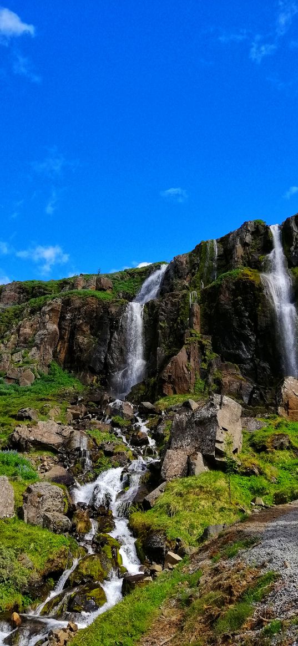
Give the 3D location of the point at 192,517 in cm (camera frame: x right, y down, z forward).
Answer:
(152, 673, 1308)

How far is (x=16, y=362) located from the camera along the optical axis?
4044cm

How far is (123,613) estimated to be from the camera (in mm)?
7699

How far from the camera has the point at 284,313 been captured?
117ft

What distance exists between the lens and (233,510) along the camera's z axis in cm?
1331

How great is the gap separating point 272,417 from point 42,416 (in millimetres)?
14947

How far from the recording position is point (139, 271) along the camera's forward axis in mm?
64750

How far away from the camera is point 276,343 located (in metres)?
34.7

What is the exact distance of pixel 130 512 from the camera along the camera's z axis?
49.2 feet

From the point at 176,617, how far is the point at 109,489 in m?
11.0

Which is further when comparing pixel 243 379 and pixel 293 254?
pixel 293 254

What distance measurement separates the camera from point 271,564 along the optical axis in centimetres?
650

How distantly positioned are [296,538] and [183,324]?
3182 cm

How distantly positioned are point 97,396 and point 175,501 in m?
19.9

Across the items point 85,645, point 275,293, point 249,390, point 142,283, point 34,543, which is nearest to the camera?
point 85,645

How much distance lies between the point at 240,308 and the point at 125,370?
1346cm

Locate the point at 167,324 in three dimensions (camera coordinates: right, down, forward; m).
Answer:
(2.01, 0.18, 40.12)

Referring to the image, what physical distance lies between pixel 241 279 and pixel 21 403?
24.1m

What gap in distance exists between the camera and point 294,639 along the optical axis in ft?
14.1

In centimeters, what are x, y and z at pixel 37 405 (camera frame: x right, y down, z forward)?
(-853, 632, 2888)

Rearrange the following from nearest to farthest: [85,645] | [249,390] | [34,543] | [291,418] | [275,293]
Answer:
[85,645]
[34,543]
[291,418]
[249,390]
[275,293]

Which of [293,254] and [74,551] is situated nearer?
[74,551]
